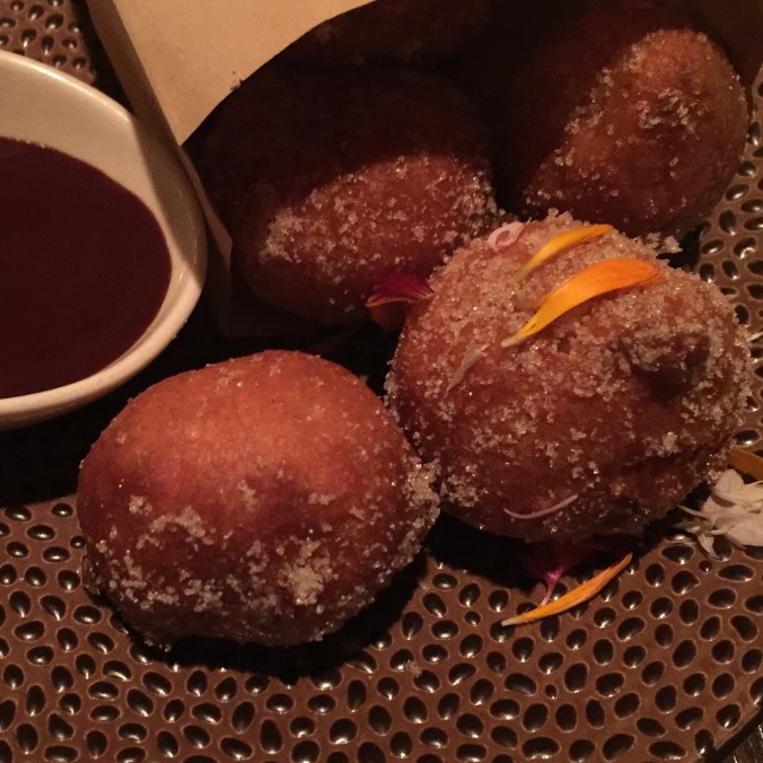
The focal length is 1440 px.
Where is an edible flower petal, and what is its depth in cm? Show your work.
Position in the image: (586, 291)
Opposite edges: (501, 339), (650, 262)
Apparent size = sqrt((650 - 501)^2 + (339 - 262)^2) = 168 px
True size: about 2.2 cm
Depth = focal length * true size / apparent size = 1440 * 2.2 / 168 = 18.9 cm
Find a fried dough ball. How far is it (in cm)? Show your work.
Position in the image: (568, 391)
Opposite edges: (389, 385), (747, 395)
Apparent size = sqrt((747 - 389)^2 + (395 - 385)^2) = 358 px
True size: about 4.8 cm
Depth = focal length * true size / apparent size = 1440 * 4.8 / 358 = 19.3 cm
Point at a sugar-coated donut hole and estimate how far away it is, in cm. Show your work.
Position in the image: (251, 502)
Opposite edges: (84, 533), (427, 470)
Apparent size = sqrt((427 - 84)^2 + (533 - 470)^2) = 349 px
True size: about 4.6 cm
Depth = focal length * true size / apparent size = 1440 * 4.6 / 349 = 19.0 cm
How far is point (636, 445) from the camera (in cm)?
19.2
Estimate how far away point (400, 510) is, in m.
0.193
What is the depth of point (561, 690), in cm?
19.7
